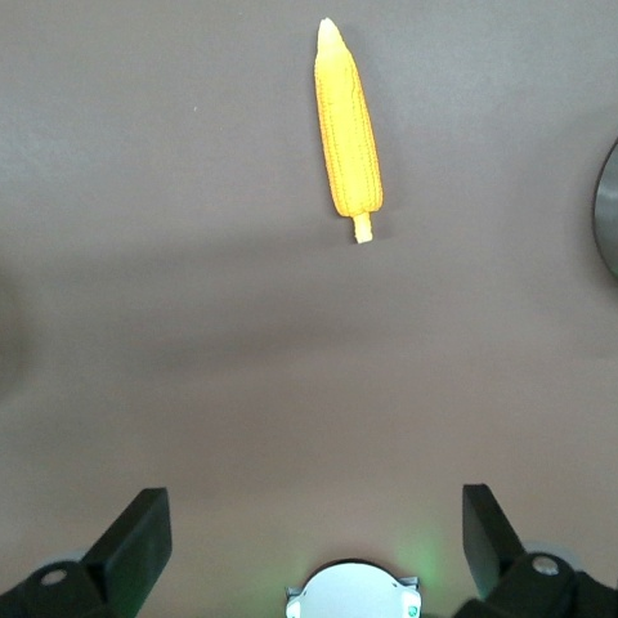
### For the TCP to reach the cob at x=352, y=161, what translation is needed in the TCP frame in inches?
right by 0.6 in, then up by 6.5 in, then forward by 13.1 in

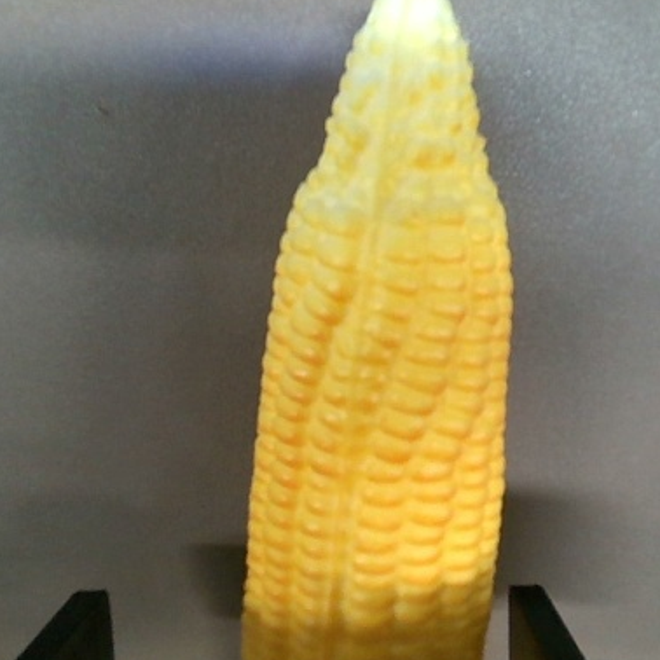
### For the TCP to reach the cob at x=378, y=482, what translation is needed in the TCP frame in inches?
right by 0.5 in, then up by 1.7 in, then back by 1.9 in

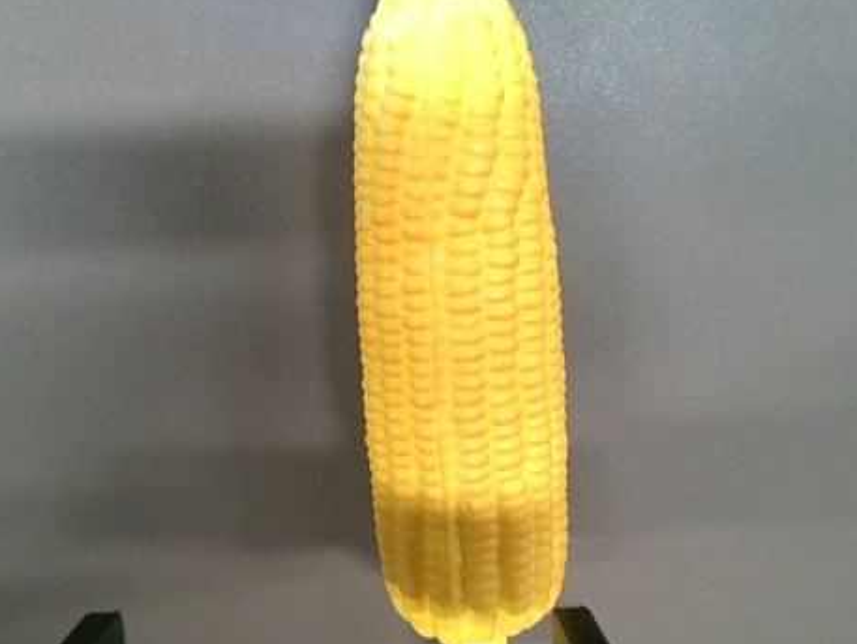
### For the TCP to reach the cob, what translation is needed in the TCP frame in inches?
right by 1.0 in, then up by 3.1 in, then forward by 0.0 in

